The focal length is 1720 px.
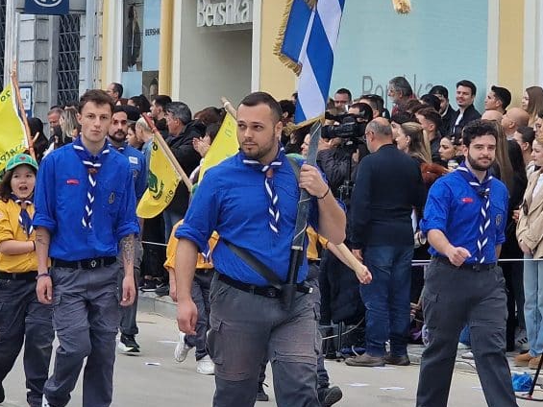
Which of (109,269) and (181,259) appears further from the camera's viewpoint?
(109,269)

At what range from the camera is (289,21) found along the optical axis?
8.76 meters

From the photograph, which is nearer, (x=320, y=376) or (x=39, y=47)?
(x=320, y=376)

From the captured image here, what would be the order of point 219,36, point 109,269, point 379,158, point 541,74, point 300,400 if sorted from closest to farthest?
point 300,400 < point 109,269 < point 379,158 < point 541,74 < point 219,36

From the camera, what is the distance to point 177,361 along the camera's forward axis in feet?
45.2

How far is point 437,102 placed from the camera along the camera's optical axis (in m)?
16.5

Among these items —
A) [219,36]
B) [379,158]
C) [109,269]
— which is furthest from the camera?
[219,36]

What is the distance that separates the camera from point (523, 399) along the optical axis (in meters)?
11.9

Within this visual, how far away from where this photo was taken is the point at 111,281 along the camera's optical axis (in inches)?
384

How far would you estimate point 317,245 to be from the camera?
11361 mm

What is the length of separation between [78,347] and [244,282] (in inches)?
69.4

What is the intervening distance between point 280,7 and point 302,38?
12721 mm

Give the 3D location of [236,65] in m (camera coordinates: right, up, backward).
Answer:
(-0.49, 1.95, -24.32)

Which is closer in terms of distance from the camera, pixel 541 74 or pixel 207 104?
pixel 541 74

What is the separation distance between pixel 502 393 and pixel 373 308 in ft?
12.7

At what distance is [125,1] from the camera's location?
2539cm

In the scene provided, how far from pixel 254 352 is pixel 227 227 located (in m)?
0.60

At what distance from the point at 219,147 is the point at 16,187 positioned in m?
2.22

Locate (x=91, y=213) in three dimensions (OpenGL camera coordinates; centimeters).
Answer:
(-101, -6, -970)

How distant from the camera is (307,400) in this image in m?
7.93

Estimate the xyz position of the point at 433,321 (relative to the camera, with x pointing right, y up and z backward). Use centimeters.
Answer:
(96, -69, -1016)

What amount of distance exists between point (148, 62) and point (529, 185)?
1244 cm

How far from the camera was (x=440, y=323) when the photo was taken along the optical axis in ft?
33.1
